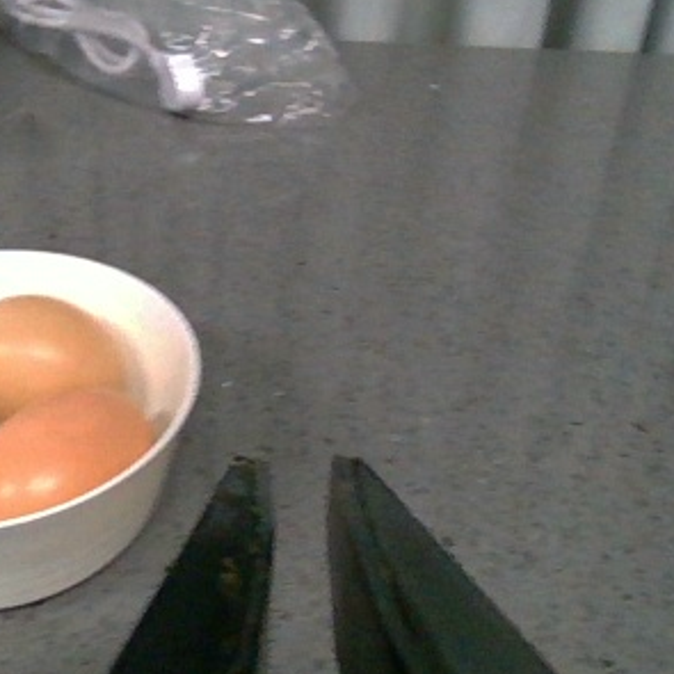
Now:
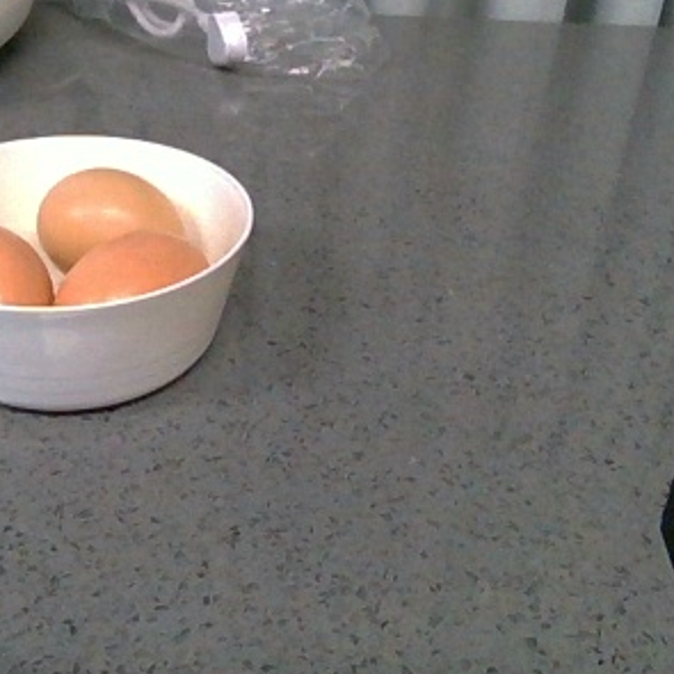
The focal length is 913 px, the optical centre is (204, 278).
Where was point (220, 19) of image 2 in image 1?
[173, 63]
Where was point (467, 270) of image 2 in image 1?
[443, 387]
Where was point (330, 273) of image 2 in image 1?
[291, 394]
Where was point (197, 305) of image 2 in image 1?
[132, 494]
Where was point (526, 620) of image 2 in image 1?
out of view
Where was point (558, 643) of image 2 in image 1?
out of view
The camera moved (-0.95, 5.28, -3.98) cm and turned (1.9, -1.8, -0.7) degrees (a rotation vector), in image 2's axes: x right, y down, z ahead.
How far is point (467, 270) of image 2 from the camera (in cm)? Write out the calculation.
Match in image 1: (443, 387)
Lens distortion: small
Without the rotation = (443, 387) rotated by (-1.9, 1.8, 0.7) degrees = (474, 422)
Shift in y = 422 − 270 = 152 px
Pixels from centre = 422 − 278 = 144 px
Depth = (focal length × move down − pixels from centre × move ahead) ÷ shift = (913 × 5.28 − 144 × (-3.98)) ÷ 152 = (4820.64 − (-573.12)) ÷ 152 = 5393.76 ÷ 152 = 35.5 cm
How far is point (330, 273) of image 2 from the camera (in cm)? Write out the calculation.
Match in image 1: (291, 394)
Lens distortion: small
Without the rotation = (291, 394) rotated by (-1.9, 1.8, 0.7) degrees = (319, 427)
Shift in y = 427 − 273 = 154 px
Pixels from centre = 427 − 278 = 149 px
Depth = (focal length × move down − pixels from centre × move ahead) ÷ shift = (913 × 5.28 − 149 × (-3.98)) ÷ 154 = (4820.64 − (-593.02)) ÷ 154 = 5413.66 ÷ 154 = 35.2 cm
